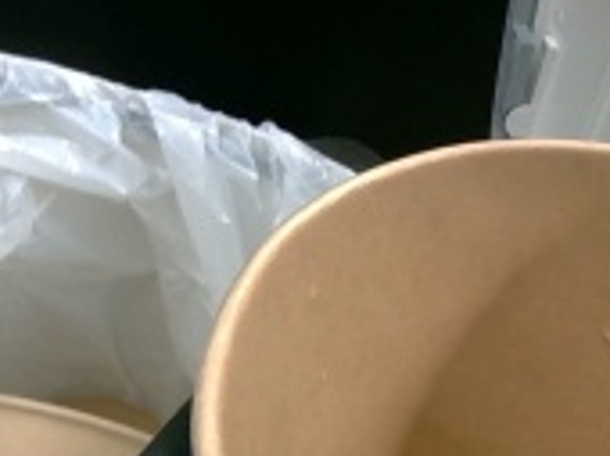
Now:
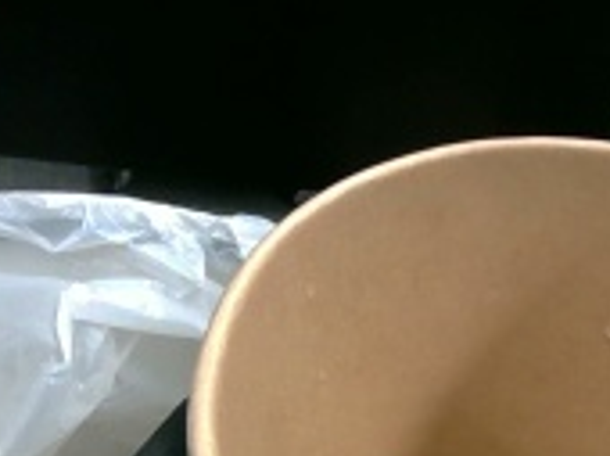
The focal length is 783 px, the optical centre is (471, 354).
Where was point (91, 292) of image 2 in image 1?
[13, 144]
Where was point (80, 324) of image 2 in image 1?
[2, 172]
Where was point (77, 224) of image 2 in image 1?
[0, 81]
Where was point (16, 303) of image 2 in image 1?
out of view
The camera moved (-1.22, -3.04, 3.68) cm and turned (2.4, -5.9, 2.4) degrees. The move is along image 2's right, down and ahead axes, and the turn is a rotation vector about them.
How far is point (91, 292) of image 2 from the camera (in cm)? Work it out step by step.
Match in image 1: (13, 144)
Lens distortion: small
Corrected for the turn = (13, 144) rotated by (-2.4, 5.9, -2.4) degrees = (112, 205)
Shift in y = 205 − 292 = -87 px
Pixels from centre = 205 − 354 = -149 px
Depth = (focal length × move down − pixels from centre × move ahead) / shift = (783 × (-3.04) − (-149) × 3.68) / (-87) = (-2380.32 − (-548.32)) / (-87) = -1832 / (-87) = 21.1 cm
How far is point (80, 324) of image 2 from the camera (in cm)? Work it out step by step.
Match in image 1: (2, 172)
Lens distortion: small
Corrected for the turn = (2, 172) rotated by (-2.4, 5.9, -2.4) degrees = (103, 232)
Shift in y = 232 − 324 = -92 px
Pixels from centre = 232 − 354 = -122 px
Depth = (focal length × move down − pixels from centre × move ahead) / shift = (783 × (-3.04) − (-122) × 3.68) / (-92) = (-2380.32 − (-448.96)) / (-92) = -1931.36 / (-92) = 21.0 cm
